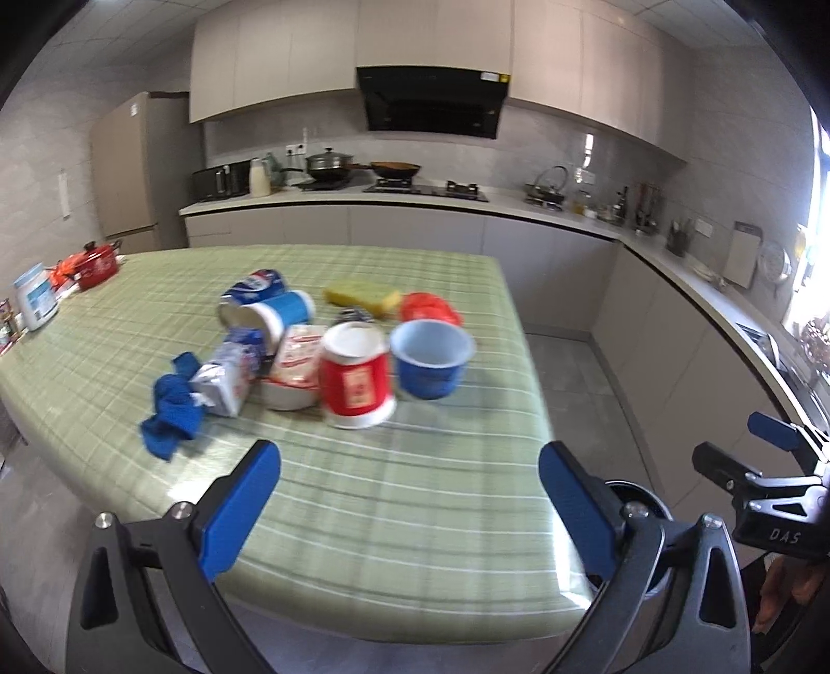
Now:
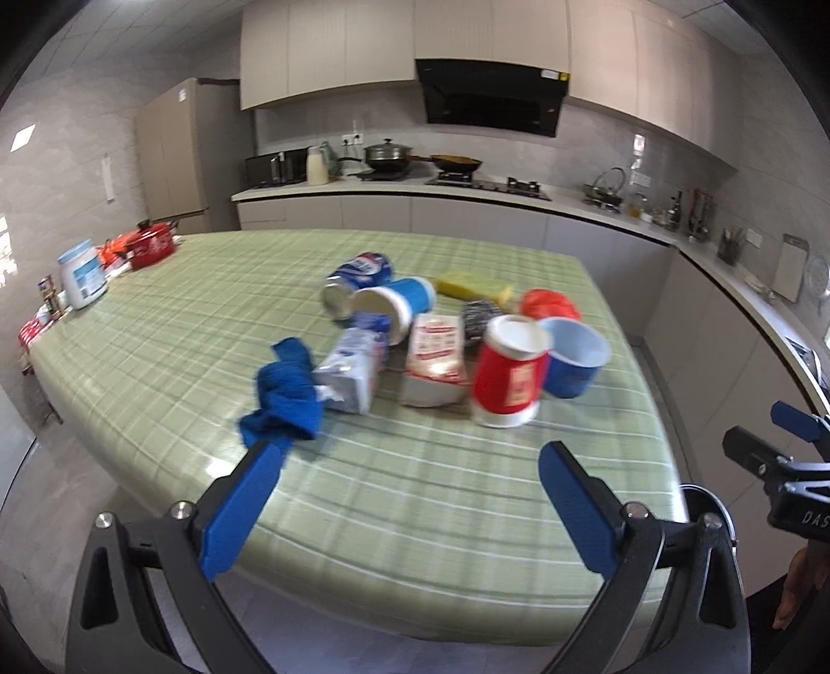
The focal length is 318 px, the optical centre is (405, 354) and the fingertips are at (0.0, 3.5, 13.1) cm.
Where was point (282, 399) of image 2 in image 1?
[168, 405]
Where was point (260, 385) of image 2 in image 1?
[155, 394]
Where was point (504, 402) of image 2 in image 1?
[346, 404]
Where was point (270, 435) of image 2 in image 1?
[164, 437]
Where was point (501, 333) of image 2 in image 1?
[332, 340]
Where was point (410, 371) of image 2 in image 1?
[271, 378]
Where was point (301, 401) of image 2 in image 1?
[180, 406]
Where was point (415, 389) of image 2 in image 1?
[275, 394]
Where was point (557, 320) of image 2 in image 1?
[423, 322]
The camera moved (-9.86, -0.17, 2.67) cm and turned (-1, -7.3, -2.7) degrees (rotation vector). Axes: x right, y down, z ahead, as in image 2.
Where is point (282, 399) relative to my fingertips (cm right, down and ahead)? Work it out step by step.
Match in image 1: (168, 405)
Lens distortion: too large to triangulate
Depth by eye ≈ 24.2 cm
Right of the camera ≈ -10.0 cm
Down from the camera ≈ 3.6 cm
From the fingertips = (right, down, depth) − fingertips = (-10.0, 3.6, 24.2) − (0.0, 3.5, 13.1) = (-10.0, 0.1, 11.1) cm
Between the fingers? no
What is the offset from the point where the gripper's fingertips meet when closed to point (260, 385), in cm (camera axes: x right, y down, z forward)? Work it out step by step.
Match in image 1: (155, 394)
Lens distortion: too large to triangulate
Depth by eye ≈ 25.5 cm
Right of the camera ≈ -12.6 cm
Down from the camera ≈ 2.7 cm
From the fingertips = (right, down, depth) − fingertips = (-12.6, 2.7, 25.5) − (0.0, 3.5, 13.1) = (-12.6, -0.8, 12.4) cm
Between the fingers? no
